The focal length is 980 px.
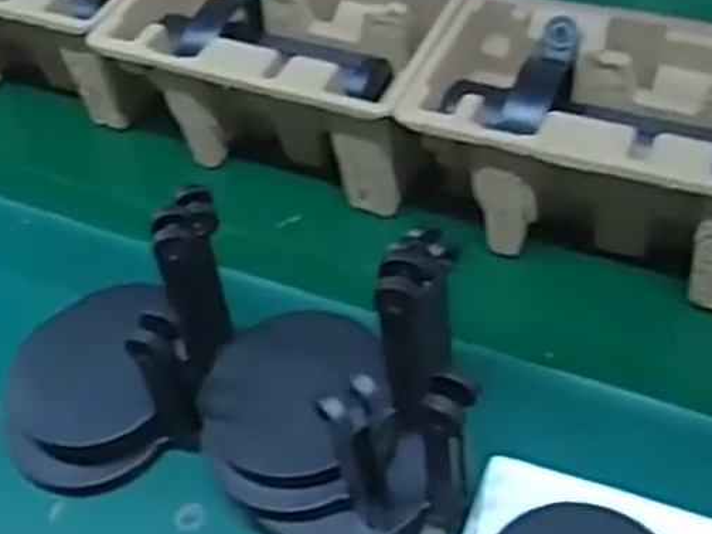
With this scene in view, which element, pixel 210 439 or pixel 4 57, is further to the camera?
pixel 4 57

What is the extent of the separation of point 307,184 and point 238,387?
0.685 ft

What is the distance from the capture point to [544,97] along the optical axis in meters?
0.57

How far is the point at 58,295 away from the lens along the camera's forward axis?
637 millimetres

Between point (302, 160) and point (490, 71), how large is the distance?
14.4 centimetres

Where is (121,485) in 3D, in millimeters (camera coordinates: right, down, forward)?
(-129, 118, 548)

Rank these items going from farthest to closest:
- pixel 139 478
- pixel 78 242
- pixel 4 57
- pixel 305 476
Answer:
1. pixel 4 57
2. pixel 78 242
3. pixel 139 478
4. pixel 305 476

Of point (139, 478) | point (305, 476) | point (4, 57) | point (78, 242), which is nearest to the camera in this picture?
point (305, 476)

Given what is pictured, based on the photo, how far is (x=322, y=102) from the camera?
59.2 centimetres

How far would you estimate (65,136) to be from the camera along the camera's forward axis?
79.1 centimetres

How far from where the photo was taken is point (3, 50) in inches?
30.05

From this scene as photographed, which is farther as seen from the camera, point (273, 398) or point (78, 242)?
point (78, 242)

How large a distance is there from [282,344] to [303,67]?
18.5 centimetres

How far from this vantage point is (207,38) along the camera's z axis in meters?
0.64

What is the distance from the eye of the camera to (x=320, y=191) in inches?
26.94

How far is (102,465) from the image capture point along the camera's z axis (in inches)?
21.70

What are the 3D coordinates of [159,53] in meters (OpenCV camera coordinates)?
(-0.130, -0.141, 0.637)

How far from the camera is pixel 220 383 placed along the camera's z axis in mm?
530

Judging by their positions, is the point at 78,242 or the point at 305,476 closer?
the point at 305,476

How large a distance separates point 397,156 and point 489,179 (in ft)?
0.19

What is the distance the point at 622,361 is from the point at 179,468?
0.943 feet

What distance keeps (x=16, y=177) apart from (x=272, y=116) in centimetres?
22.4

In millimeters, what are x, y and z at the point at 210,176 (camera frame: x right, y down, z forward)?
(-106, -66, 711)
